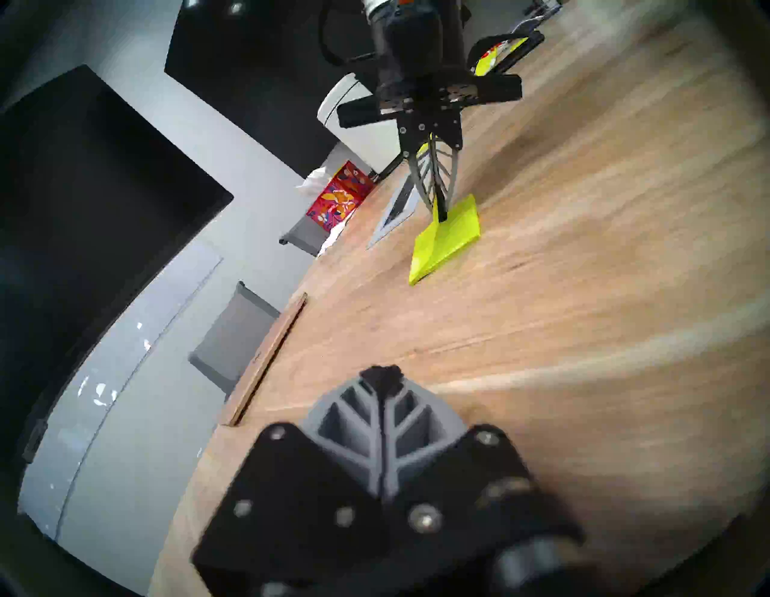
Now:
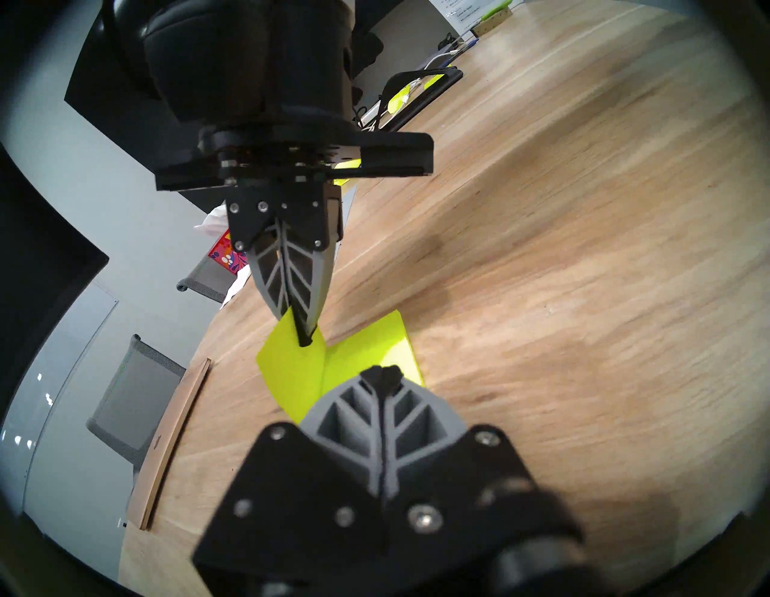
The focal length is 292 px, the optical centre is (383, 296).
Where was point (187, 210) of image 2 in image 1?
[288, 174]
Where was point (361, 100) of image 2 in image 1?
hidden
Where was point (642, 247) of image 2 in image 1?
[649, 153]
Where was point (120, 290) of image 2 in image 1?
[225, 248]
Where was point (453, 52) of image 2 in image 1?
[539, 18]
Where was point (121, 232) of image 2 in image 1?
hidden
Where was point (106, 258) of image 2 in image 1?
[230, 197]
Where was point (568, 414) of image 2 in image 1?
[575, 264]
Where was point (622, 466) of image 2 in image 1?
[609, 290]
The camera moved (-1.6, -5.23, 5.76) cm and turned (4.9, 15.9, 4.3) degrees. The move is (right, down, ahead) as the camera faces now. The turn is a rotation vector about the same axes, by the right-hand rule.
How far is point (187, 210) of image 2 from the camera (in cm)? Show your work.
Same point in image 1: (288, 174)
Lens distortion: too large to triangulate
Depth ≈ 214.5 cm
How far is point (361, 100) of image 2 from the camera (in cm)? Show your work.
Same point in image 1: hidden, so can't triangulate
Depth ≈ 104.1 cm
